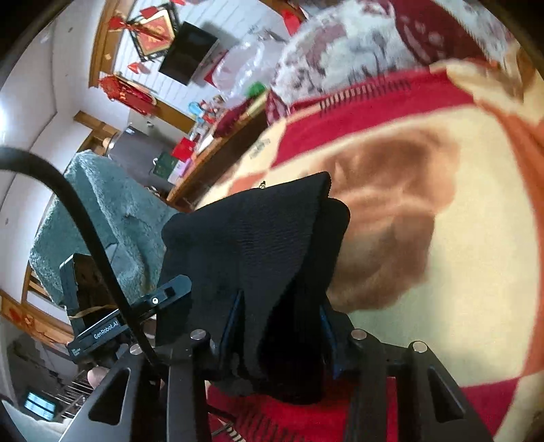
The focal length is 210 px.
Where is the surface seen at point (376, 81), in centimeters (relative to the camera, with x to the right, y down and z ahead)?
(16.1, -24.8, 22.7)

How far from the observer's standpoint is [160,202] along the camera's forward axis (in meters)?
0.551

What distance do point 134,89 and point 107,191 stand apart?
8.235 ft

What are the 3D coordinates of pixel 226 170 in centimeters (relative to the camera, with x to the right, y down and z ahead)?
(-24.5, -36.9, 104.1)

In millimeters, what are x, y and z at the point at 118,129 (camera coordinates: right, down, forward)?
(-2501, -1811, 2345)

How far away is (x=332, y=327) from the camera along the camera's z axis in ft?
0.277

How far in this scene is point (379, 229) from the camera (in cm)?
14.8

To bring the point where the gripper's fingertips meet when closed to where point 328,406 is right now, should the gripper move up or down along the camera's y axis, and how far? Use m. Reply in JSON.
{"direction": "down", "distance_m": 0.083}

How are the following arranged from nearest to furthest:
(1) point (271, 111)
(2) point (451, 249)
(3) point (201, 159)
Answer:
(2) point (451, 249) → (1) point (271, 111) → (3) point (201, 159)

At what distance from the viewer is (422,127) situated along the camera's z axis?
13.6cm

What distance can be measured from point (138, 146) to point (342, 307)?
3.123 metres

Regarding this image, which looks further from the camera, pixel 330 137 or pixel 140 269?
pixel 140 269

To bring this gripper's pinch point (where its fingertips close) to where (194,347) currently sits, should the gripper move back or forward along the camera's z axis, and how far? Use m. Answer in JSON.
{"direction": "back", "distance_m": 0.059}

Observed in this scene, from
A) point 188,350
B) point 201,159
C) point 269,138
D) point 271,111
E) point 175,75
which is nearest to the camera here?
point 188,350

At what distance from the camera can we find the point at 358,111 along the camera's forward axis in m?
0.228

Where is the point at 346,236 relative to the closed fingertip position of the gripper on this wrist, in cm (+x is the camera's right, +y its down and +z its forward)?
(6.0, -4.0, 4.1)

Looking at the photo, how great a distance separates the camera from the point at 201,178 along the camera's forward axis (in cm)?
115.3

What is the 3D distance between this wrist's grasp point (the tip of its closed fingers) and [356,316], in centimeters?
6.1

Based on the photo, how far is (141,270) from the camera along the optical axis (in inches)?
18.73

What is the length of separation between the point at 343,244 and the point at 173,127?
309.1 cm

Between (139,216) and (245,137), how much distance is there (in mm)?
529

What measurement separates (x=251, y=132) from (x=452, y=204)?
78.7 cm

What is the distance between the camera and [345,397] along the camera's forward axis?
108 mm

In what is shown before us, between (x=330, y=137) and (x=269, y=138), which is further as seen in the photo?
(x=269, y=138)

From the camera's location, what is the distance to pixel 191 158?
1374 millimetres

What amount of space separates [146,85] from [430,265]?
118.48 inches

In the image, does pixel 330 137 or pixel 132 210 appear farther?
pixel 132 210
